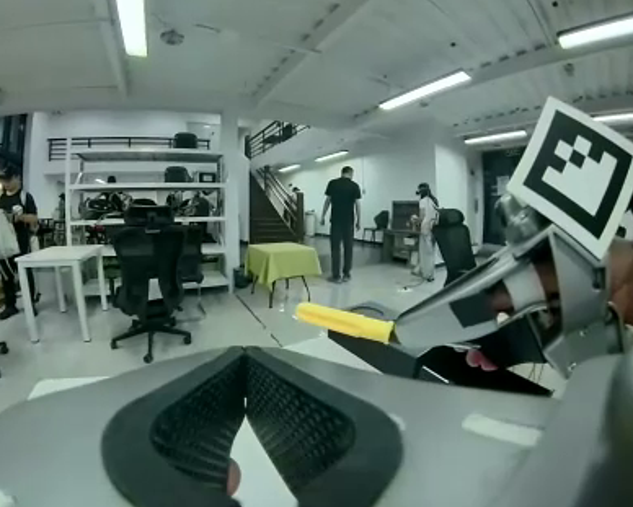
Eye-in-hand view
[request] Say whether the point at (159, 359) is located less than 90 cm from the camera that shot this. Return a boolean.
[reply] False
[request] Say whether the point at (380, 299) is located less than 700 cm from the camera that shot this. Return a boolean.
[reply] True
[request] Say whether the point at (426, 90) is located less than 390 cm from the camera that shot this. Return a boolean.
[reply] True
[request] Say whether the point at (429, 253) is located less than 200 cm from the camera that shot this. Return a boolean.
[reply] False
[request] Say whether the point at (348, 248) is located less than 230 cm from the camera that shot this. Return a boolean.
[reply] False
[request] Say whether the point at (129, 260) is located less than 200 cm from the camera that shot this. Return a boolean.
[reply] True
